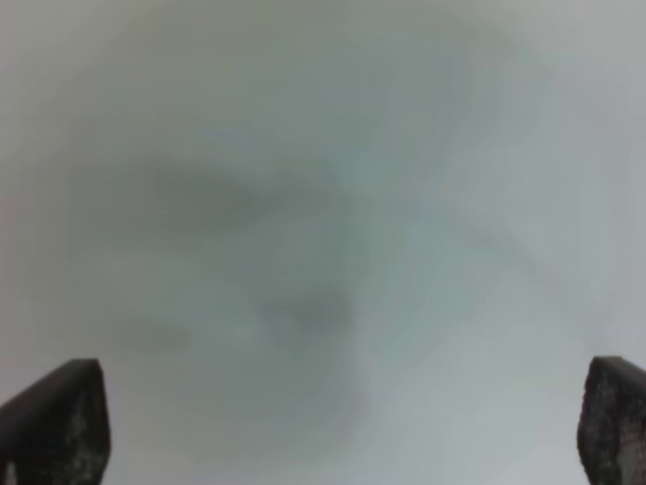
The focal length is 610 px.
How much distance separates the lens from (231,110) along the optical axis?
241 mm

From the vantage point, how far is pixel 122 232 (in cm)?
23.1

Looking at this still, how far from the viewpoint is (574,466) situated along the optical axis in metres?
0.224

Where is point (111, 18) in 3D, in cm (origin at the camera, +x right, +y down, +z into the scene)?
(-8.5, -8.9, 24.6)

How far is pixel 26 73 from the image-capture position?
0.241 metres

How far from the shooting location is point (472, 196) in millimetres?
237

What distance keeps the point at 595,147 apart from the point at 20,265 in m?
0.221

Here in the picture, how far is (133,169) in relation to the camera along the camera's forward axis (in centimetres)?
23.5

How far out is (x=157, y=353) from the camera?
0.731 feet

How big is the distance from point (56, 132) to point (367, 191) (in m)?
0.121

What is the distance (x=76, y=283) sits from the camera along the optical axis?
227 millimetres

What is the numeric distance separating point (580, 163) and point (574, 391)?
0.086 m

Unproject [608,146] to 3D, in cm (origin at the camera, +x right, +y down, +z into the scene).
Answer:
(11.0, -3.8, 24.0)

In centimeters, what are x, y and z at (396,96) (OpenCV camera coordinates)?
(2.8, -5.8, 24.3)

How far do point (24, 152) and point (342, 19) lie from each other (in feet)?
0.438

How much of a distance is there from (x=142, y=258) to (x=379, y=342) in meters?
0.093

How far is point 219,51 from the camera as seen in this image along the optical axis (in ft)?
0.803

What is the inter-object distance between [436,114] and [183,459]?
15.8 cm
